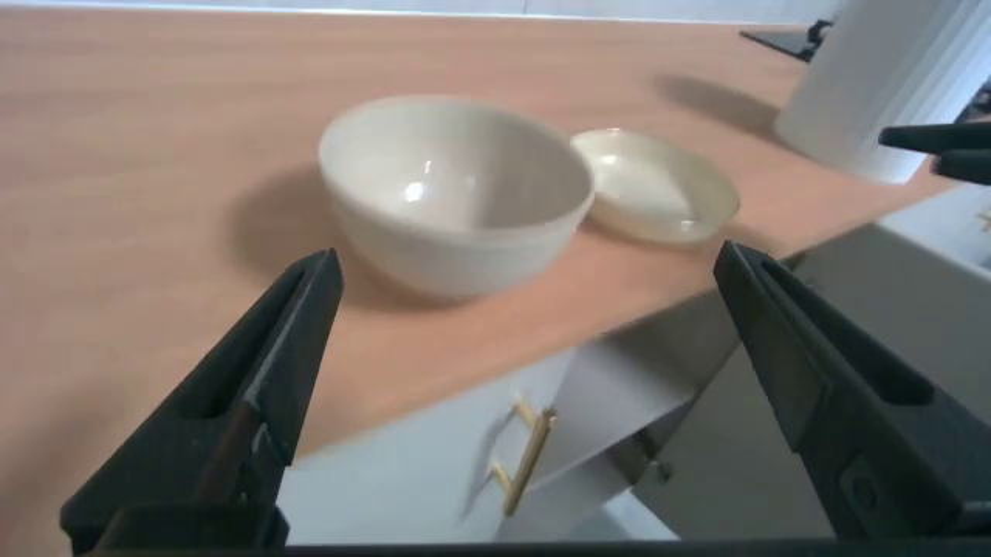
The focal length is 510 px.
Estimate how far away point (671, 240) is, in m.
0.356
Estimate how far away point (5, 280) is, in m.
0.227
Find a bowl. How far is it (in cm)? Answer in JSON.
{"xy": [457, 189], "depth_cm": 32.8}
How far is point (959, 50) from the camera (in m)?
0.458
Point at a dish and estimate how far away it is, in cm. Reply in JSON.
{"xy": [658, 183], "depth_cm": 44.2}
